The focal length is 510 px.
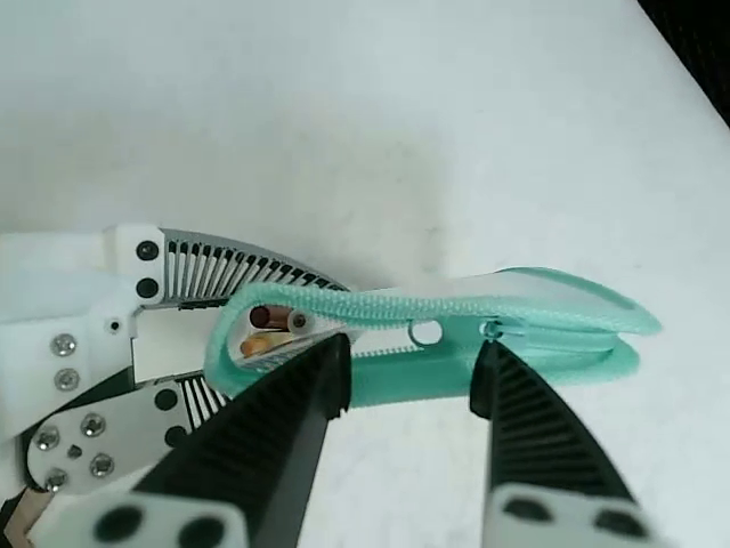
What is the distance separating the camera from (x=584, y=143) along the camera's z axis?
0.346 m

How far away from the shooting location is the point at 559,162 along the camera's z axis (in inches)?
13.44

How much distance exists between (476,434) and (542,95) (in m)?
0.225

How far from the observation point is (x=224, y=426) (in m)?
0.095

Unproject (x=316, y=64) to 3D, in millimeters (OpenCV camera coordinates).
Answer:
(-38, -133, 327)

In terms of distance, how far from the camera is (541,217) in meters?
0.335

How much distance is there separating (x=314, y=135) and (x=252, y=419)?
0.825ft

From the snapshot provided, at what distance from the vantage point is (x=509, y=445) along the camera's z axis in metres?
0.095

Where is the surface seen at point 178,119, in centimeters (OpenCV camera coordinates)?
(-11.9, -9.3, 31.1)

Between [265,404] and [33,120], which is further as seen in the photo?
[33,120]

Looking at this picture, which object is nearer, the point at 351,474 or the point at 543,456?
the point at 543,456

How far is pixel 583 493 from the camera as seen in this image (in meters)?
0.082

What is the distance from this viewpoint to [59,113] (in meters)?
0.301

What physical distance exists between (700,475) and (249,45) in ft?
1.289

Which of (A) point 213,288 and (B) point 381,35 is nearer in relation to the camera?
(A) point 213,288

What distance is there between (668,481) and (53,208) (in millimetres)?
403

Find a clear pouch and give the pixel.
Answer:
(546, 325)

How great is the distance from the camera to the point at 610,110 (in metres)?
0.352
